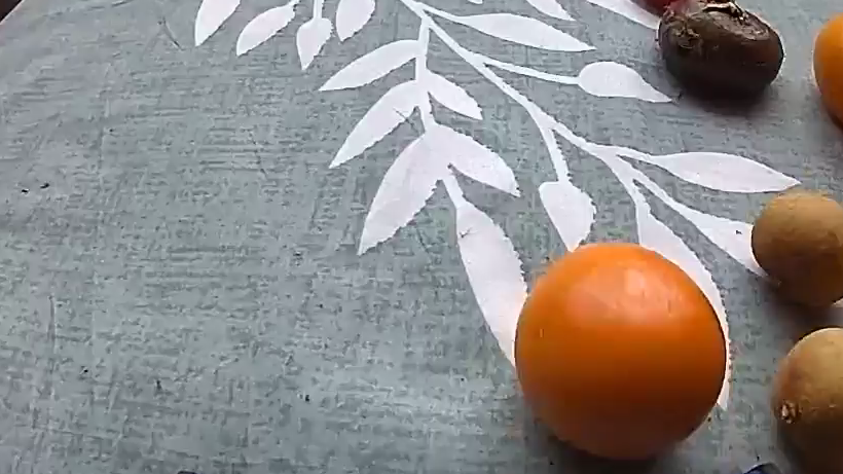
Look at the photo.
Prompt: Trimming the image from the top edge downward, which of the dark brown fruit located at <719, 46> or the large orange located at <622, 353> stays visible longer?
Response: the large orange

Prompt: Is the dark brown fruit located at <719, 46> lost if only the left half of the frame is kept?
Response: yes

